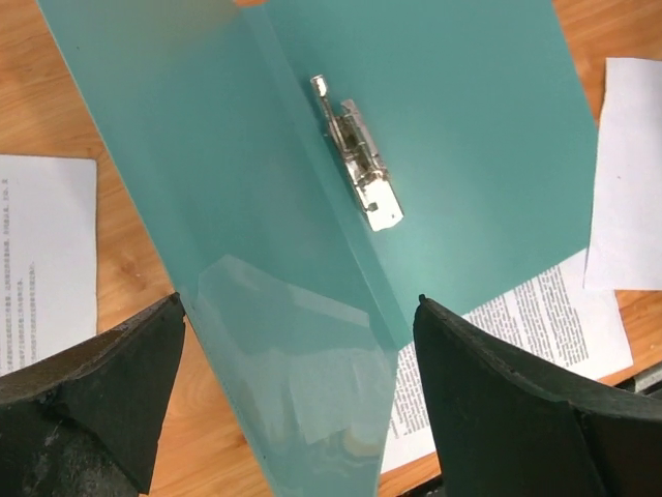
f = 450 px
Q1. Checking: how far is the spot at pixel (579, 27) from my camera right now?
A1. 40.5 centimeters.

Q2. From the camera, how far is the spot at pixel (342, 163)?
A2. 36.8 centimeters.

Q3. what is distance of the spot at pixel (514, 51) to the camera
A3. 39.3 centimeters.

